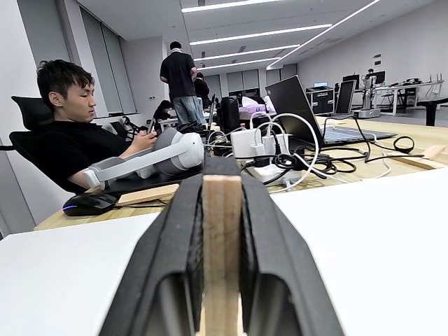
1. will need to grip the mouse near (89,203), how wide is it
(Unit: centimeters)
4.6 centimeters
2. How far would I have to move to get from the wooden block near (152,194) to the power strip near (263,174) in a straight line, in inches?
9.0 inches
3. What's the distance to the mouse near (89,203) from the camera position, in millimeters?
413 millimeters
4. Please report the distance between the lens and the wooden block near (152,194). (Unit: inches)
16.7 inches
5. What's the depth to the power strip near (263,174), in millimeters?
436 millimeters
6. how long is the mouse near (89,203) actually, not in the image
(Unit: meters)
0.098 meters
